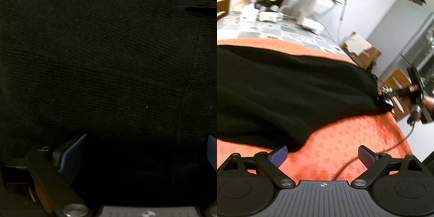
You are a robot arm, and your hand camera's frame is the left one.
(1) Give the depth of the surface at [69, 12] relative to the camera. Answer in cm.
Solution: The surface at [69, 12] lies at roughly 14.7 centimetres from the camera.
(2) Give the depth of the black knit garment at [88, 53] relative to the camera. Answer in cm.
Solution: The black knit garment at [88, 53] lies at roughly 14.1 centimetres from the camera.
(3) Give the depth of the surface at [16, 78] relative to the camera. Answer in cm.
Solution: The surface at [16, 78] lies at roughly 14.7 centimetres from the camera.
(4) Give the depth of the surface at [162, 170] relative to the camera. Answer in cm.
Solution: The surface at [162, 170] lies at roughly 12.5 centimetres from the camera.
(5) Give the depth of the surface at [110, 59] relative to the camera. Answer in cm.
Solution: The surface at [110, 59] lies at roughly 13.9 centimetres from the camera.
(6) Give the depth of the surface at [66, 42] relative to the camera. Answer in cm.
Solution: The surface at [66, 42] lies at roughly 14.4 centimetres from the camera.
